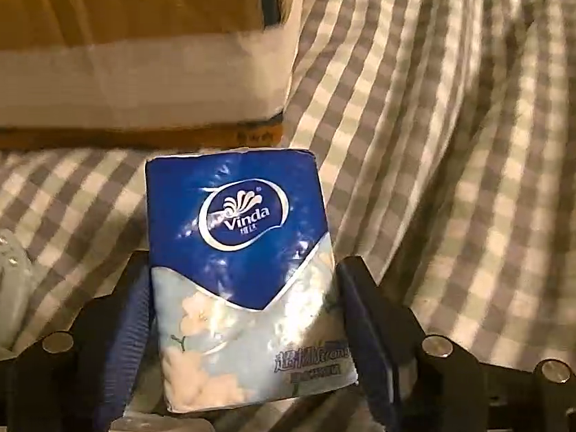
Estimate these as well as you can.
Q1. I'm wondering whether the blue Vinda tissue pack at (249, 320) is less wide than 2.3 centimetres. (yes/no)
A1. no

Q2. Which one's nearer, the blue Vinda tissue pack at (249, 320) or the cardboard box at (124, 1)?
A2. the blue Vinda tissue pack

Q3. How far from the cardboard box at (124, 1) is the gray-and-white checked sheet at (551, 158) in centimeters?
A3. 19.2 centimetres

